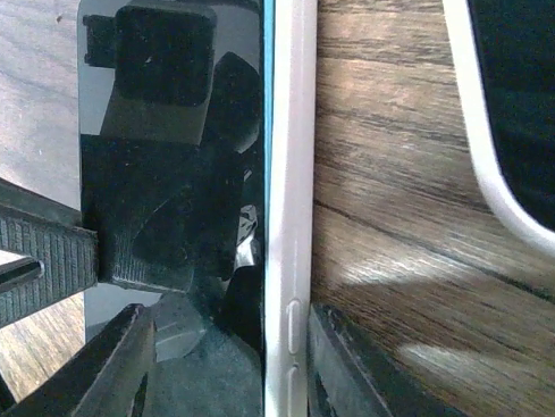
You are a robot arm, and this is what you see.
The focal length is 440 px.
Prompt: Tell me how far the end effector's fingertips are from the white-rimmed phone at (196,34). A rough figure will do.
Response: 3 in

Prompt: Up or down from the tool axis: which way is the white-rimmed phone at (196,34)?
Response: up

